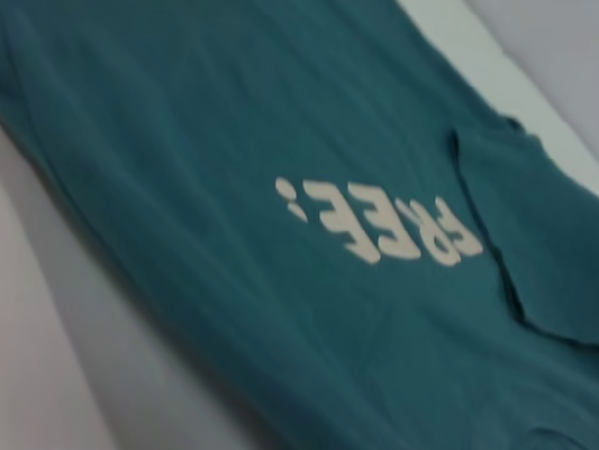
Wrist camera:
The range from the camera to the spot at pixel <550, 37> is 36.1 in.
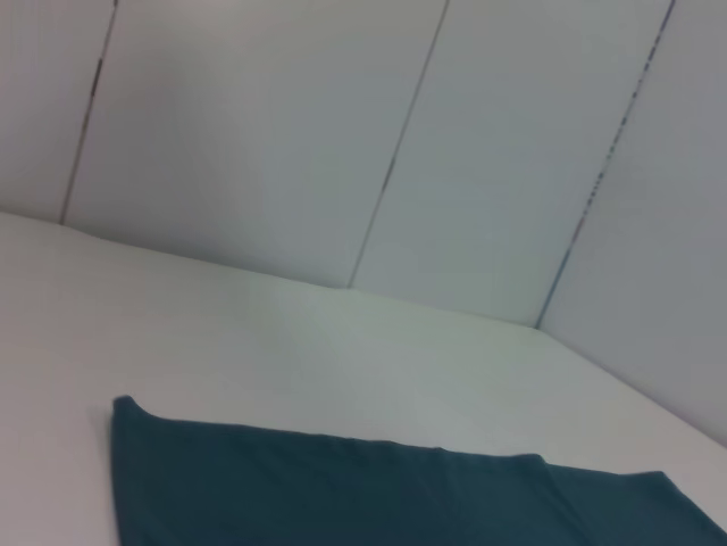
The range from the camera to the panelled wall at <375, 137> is 37.1 in.
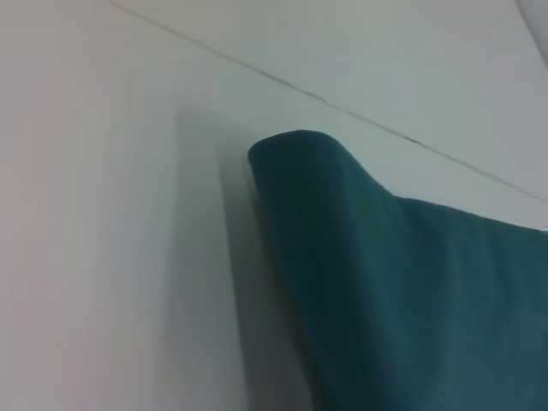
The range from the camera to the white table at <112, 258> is 8.2 in.
